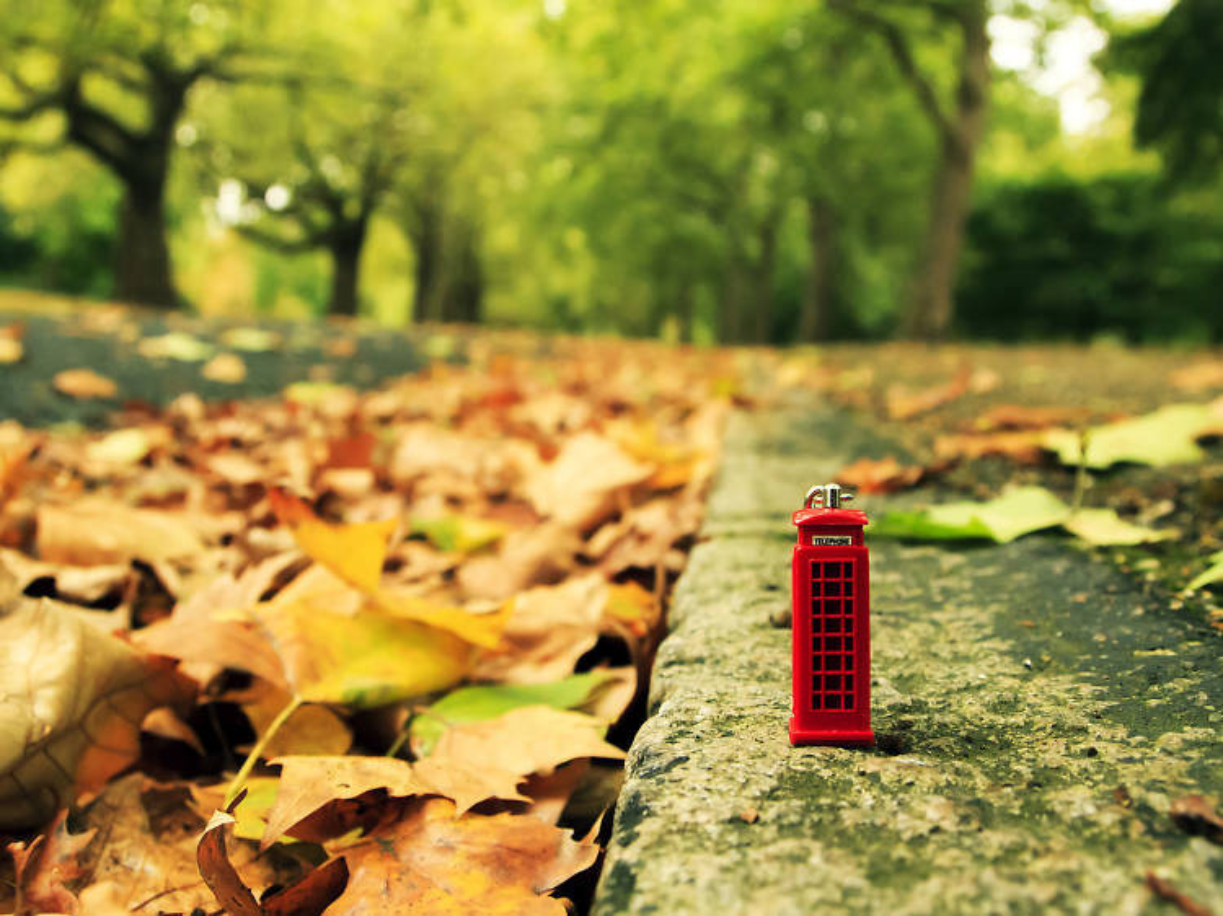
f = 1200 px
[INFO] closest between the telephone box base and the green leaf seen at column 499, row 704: The telephone box base
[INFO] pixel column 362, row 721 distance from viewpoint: 13 inches
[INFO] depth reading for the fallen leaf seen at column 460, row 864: 10 inches
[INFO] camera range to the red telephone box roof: 10 inches
